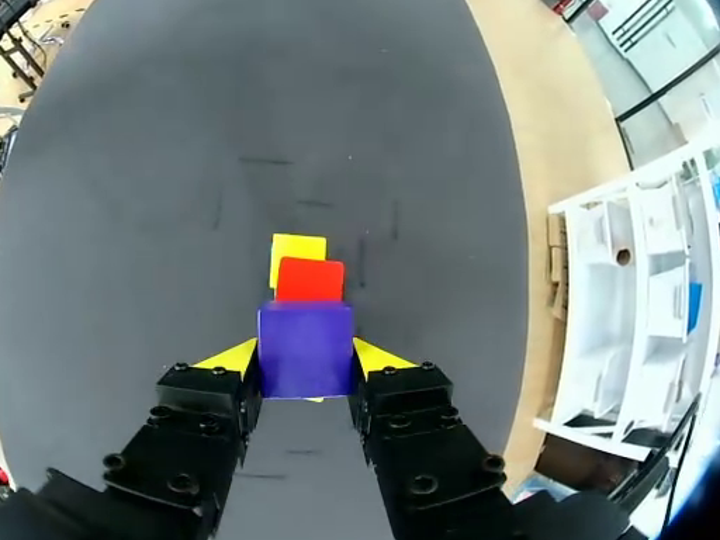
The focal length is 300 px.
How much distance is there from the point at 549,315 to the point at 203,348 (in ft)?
4.70

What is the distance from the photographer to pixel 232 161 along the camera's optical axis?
0.24 metres

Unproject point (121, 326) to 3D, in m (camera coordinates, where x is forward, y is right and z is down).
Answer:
(0.199, -0.208, 0.059)

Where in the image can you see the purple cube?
[304, 336]

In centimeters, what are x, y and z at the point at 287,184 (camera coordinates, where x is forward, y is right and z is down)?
(24.9, -6.3, -7.5)

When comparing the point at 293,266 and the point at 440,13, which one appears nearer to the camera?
the point at 293,266

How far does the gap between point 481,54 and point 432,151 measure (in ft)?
0.75

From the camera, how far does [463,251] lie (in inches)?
11.34

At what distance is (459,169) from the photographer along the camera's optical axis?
11.66 inches

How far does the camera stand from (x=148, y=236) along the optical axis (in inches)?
8.36

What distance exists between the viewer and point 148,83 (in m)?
0.21

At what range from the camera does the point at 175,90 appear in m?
0.22

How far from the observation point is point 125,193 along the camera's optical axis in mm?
207

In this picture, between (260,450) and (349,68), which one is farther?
(349,68)

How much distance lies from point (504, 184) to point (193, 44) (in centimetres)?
40.4

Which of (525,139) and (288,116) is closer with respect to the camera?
(288,116)

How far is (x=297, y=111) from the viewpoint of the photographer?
25.6 cm

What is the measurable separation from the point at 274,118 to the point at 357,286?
17.7cm
